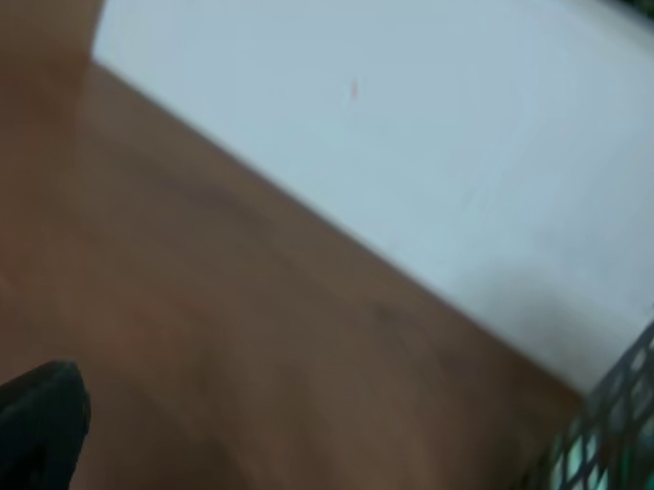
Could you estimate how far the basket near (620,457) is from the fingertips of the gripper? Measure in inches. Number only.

11.0

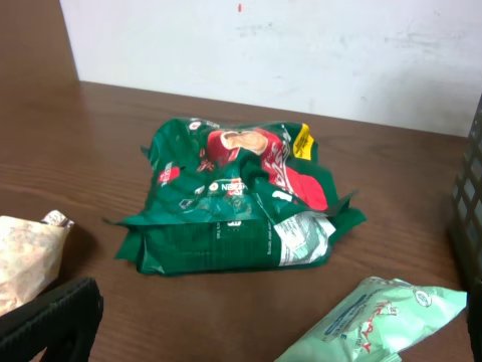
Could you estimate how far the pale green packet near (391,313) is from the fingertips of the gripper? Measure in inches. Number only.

6.2

